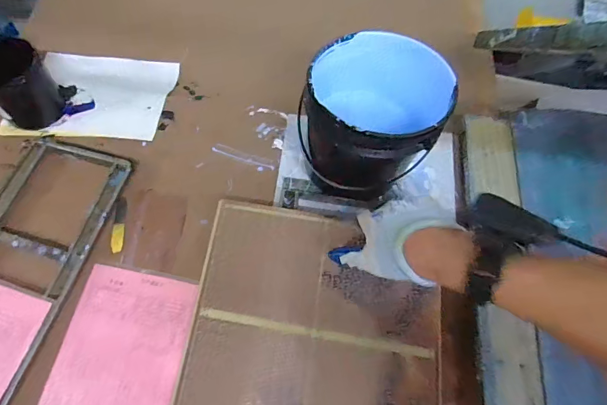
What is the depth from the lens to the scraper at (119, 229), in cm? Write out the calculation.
Edges: (121, 197), (116, 254)
Real span across the view: about 9.8 cm
Apparent span = sqrt((121 - 116)^2 + (254 - 197)^2) = 57 px
Focal length: about 370 px
Distance from the camera = focal length * real span / apparent span = 370 * 9.8 / 57 = 63.6 cm
